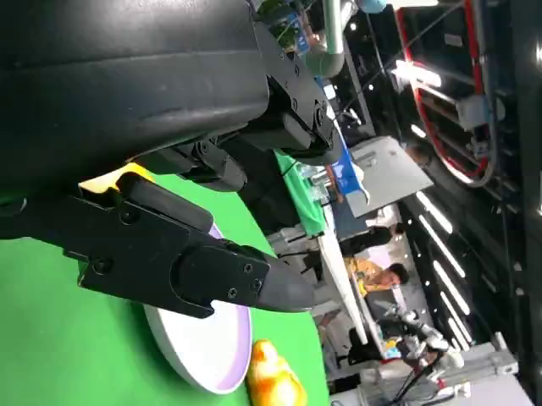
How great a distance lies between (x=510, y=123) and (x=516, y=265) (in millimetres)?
1936

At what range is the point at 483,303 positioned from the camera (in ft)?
17.532

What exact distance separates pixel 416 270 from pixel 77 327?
19.879 ft

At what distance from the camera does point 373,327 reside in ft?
8.864

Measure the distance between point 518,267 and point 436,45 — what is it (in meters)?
3.368

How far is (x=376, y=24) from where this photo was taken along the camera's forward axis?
551.4 centimetres

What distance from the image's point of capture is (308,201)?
3.601 feet

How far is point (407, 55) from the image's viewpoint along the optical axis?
18.254 ft

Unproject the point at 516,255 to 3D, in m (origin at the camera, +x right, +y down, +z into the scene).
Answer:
(3.232, 0.684, 4.432)

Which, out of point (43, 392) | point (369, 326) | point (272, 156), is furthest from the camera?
point (369, 326)

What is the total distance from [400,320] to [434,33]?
4.258 metres

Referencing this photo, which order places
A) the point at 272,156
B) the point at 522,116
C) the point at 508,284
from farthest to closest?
1. the point at 508,284
2. the point at 522,116
3. the point at 272,156

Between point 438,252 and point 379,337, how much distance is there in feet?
10.920

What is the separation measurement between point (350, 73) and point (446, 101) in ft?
5.728

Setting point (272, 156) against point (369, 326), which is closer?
point (272, 156)

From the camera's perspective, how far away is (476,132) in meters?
4.551

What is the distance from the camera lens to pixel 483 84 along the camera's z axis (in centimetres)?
385.3

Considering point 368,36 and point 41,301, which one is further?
point 368,36

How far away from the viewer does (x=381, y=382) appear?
8.224 ft

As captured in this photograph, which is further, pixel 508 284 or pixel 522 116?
pixel 508 284

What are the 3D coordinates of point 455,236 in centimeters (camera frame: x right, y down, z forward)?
(299.8, 53.7, 553.7)

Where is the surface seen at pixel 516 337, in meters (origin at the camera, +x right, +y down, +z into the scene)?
(3.746, 2.091, 5.132)

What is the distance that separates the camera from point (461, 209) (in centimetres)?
550.2
